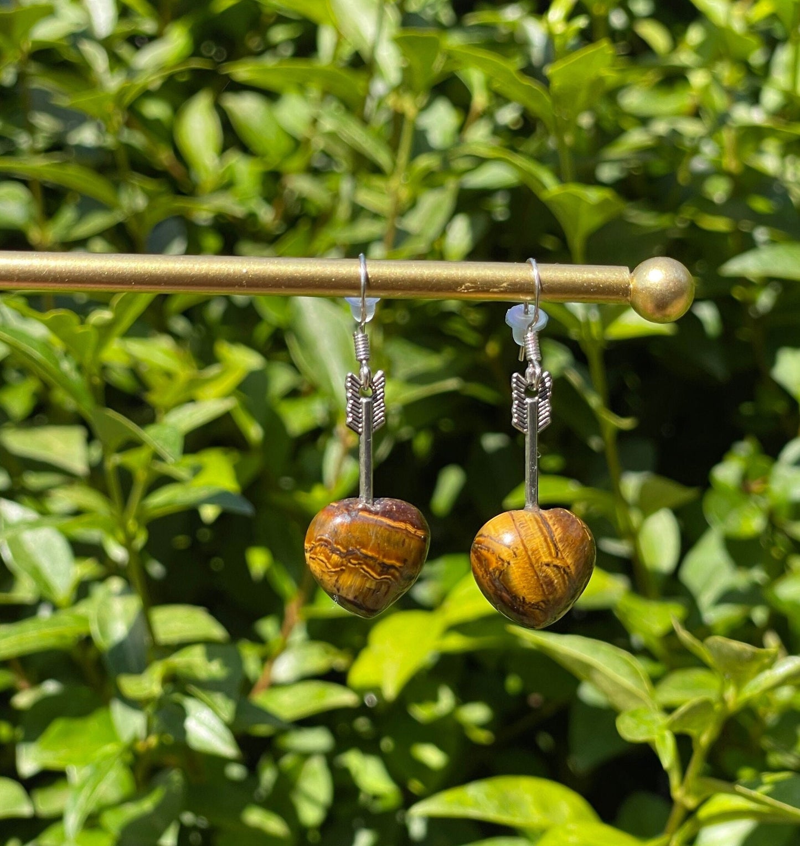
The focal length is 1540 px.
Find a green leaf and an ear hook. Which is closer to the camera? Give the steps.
Green leaf: at (510, 803), depth ≈ 26.5 cm
Ear hook: at (525, 315), depth ≈ 20.9 cm
Compare the depths: 20.9 < 26.5
Answer: ear hook
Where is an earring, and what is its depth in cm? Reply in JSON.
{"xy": [533, 535], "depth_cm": 20.7}
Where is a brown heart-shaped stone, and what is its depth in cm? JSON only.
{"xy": [367, 552], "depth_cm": 20.6}
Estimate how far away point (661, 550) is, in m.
0.29
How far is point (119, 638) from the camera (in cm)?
26.4
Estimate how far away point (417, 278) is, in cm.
19.9
